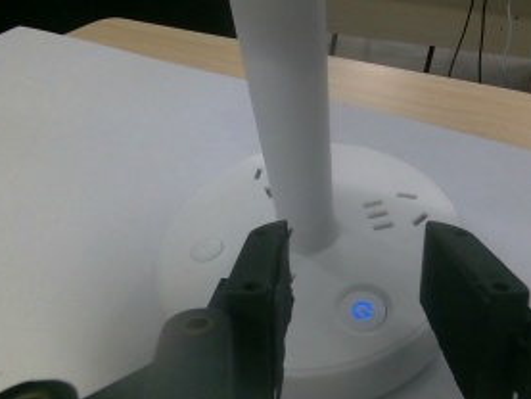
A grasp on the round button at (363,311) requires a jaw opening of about 1.4 centimeters.
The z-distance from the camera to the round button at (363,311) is 12.8 centimeters.
